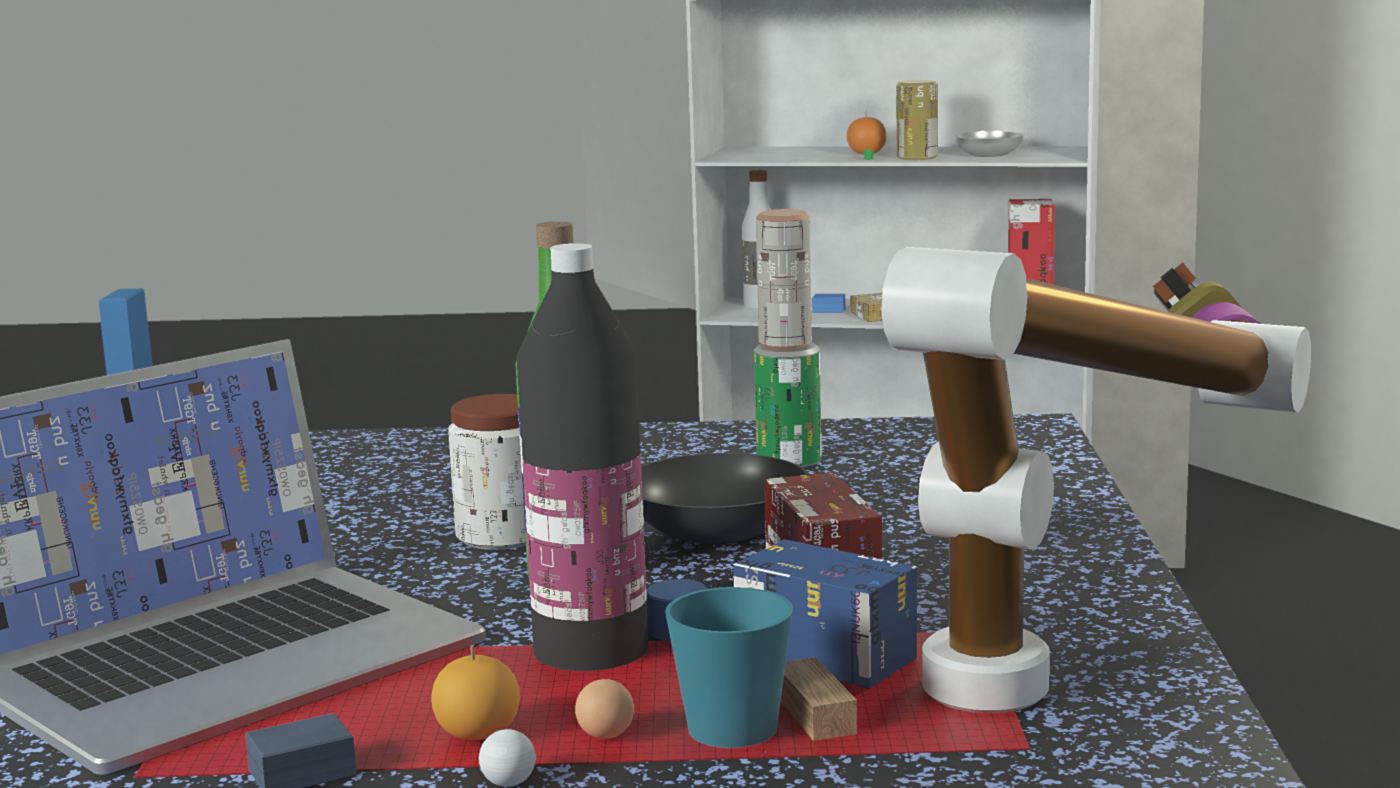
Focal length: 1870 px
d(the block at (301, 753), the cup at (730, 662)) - 0.9 ft.
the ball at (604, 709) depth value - 4.1 ft.
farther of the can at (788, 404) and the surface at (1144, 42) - The surface at (1144, 42).
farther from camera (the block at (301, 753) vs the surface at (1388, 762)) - The surface at (1388, 762).
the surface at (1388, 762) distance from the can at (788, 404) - 4.2 ft.
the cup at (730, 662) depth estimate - 4.0 ft.
